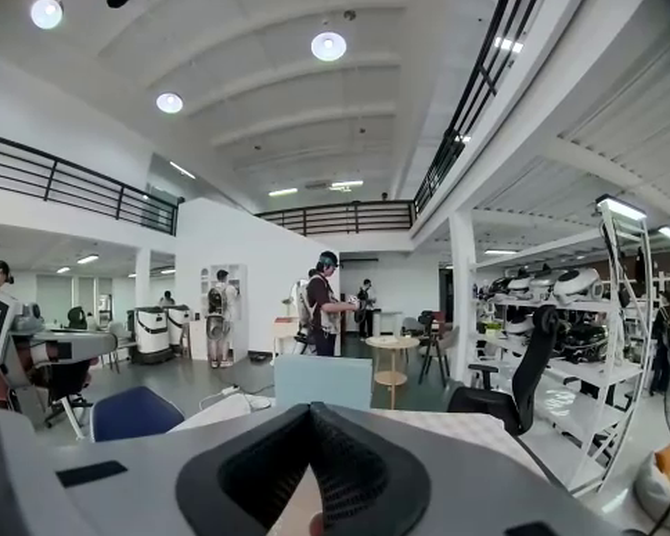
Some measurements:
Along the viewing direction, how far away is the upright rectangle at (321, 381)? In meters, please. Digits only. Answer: 0.43
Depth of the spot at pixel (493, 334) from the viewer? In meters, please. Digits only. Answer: 1.99
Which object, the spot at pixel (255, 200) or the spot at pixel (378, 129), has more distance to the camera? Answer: spot at pixel (255, 200)
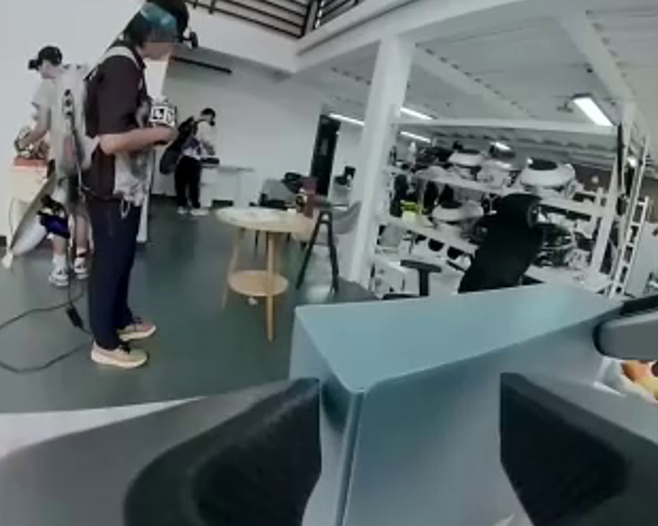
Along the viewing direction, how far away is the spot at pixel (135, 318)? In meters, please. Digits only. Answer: 1.85
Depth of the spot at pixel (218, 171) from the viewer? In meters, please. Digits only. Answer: 5.20
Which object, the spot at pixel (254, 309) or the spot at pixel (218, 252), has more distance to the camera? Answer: spot at pixel (218, 252)
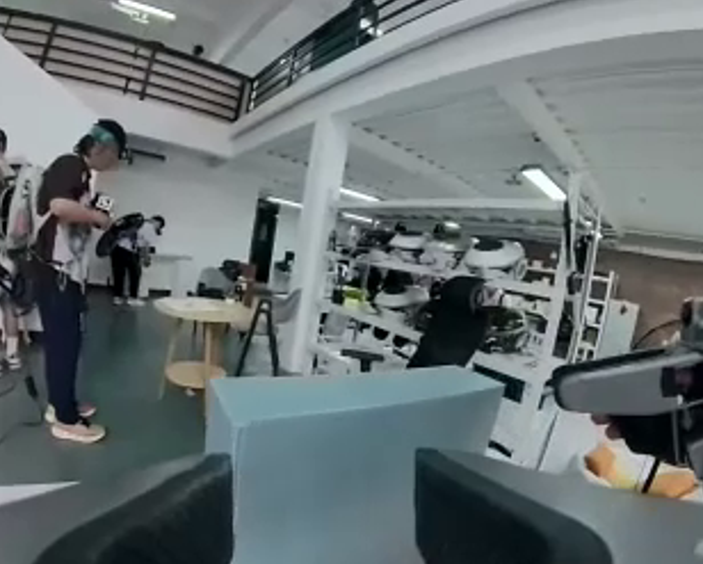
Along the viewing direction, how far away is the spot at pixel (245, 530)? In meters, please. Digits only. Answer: 0.16
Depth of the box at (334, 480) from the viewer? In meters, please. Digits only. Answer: 0.19
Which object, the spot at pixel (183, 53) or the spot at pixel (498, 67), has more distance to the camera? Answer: spot at pixel (183, 53)
